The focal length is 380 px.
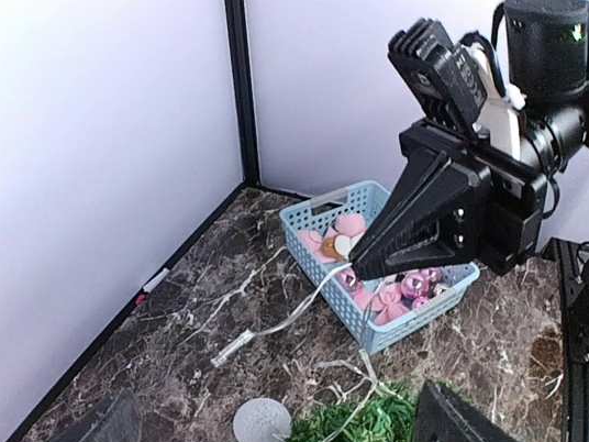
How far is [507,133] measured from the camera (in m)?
0.18

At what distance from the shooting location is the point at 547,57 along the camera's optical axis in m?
0.18

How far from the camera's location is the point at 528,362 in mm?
483

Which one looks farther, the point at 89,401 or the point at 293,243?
the point at 293,243

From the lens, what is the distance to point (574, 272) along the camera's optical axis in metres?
0.61

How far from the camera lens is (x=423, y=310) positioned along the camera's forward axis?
48.3 centimetres

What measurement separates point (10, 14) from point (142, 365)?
514mm

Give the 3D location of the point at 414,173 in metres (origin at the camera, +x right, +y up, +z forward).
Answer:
(0.069, 0.027, 0.208)

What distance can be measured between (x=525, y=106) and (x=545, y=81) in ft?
0.08

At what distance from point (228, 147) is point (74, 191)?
41.2 cm

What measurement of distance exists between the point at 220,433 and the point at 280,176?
0.63 meters

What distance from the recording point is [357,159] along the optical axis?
80.5 centimetres

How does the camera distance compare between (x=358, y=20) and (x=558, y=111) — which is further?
(x=358, y=20)

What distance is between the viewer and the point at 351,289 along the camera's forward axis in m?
0.59

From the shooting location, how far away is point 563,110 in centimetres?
20.6

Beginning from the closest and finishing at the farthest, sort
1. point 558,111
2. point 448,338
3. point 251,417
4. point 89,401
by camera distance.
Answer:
point 558,111
point 251,417
point 89,401
point 448,338

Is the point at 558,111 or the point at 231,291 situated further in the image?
the point at 231,291

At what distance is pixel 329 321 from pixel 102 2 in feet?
1.92

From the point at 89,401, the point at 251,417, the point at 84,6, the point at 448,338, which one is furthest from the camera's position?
the point at 448,338

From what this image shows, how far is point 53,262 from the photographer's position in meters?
0.46

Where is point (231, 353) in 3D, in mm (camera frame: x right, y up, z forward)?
(-92, -197, 533)

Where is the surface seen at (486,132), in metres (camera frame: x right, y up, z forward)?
(0.109, 0.049, 0.192)

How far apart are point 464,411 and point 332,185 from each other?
0.81 meters
